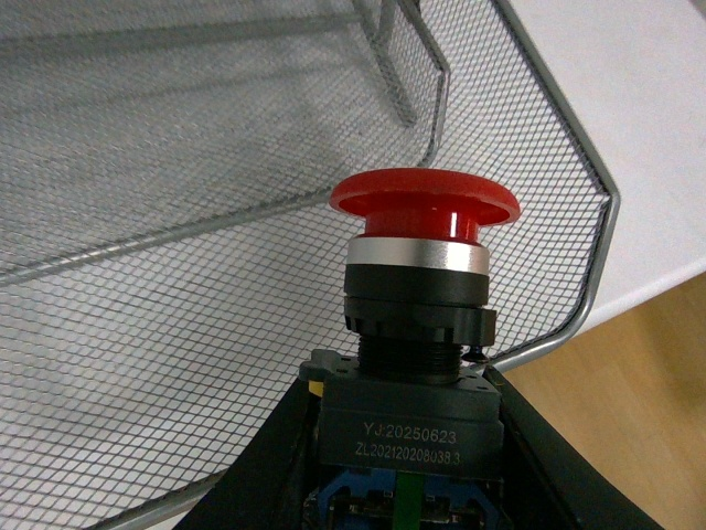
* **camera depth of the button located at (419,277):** 78 mm.
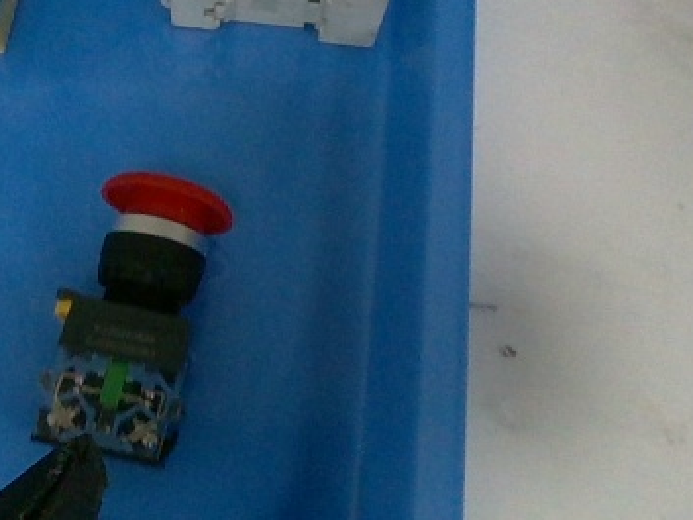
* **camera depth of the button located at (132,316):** 201 mm.
